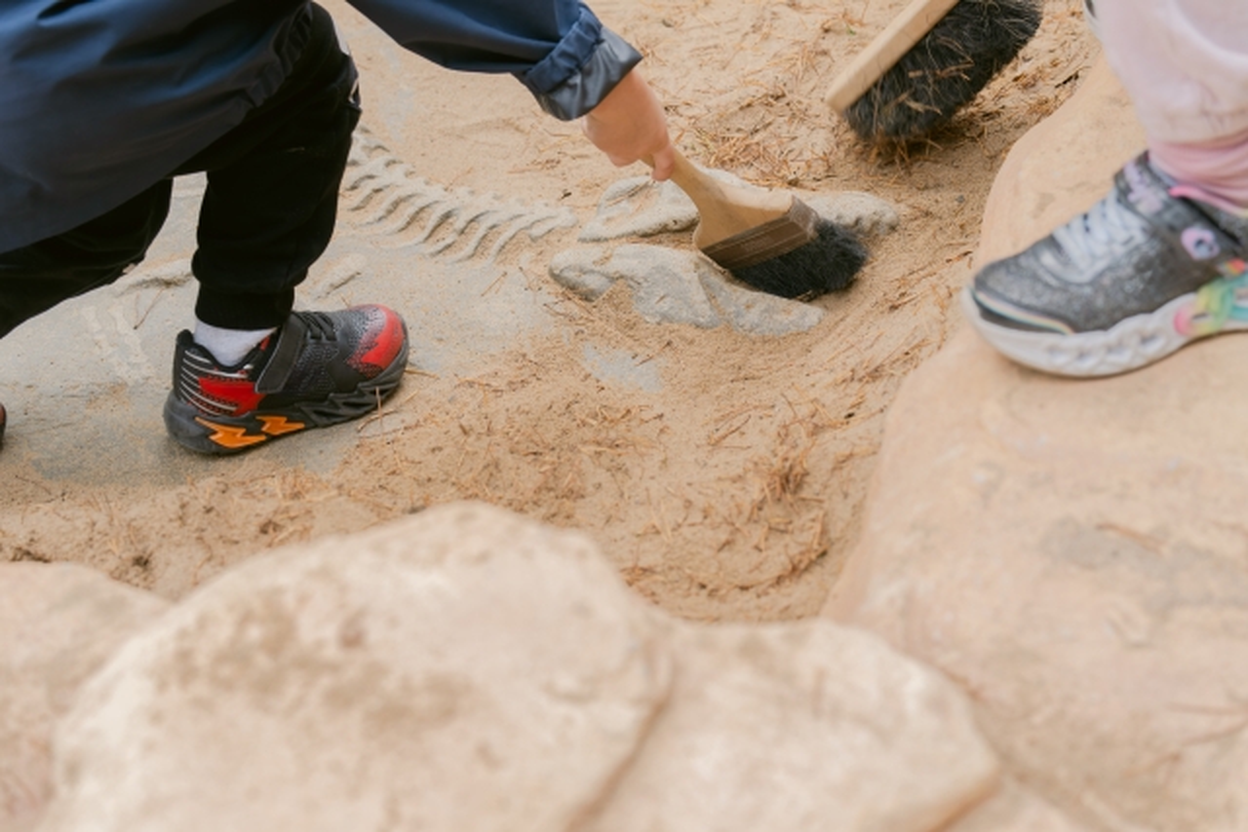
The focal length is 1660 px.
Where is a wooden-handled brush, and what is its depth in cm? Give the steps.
Pixel: (769, 236)
Edges: (671, 180), (853, 277)
Size in pixels = sqrt((853 - 671)^2 + (277 - 180)^2) = 206 px
True size: about 17.1 cm
Depth = focal length * true size / size in pixels = 1660 * 17.1 / 206 = 137.8 cm
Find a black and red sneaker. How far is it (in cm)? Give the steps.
Pixel: (287, 380)
Edges: (164, 419), (406, 341)
Size in pixels = sqrt((406 - 164)^2 + (419 - 341)^2) = 254 px
True size: about 20.0 cm
Depth = focal length * true size / size in pixels = 1660 * 20.0 / 254 = 130.7 cm
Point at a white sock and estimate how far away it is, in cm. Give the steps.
Pixel: (229, 341)
Edges: (195, 340), (272, 334)
Size in pixels = sqrt((272 - 195)^2 + (340 - 334)^2) = 77 px
True size: about 5.9 cm
Depth = focal length * true size / size in pixels = 1660 * 5.9 / 77 = 127.2 cm
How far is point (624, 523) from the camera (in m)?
1.163
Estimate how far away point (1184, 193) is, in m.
0.992
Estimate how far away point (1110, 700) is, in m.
0.851
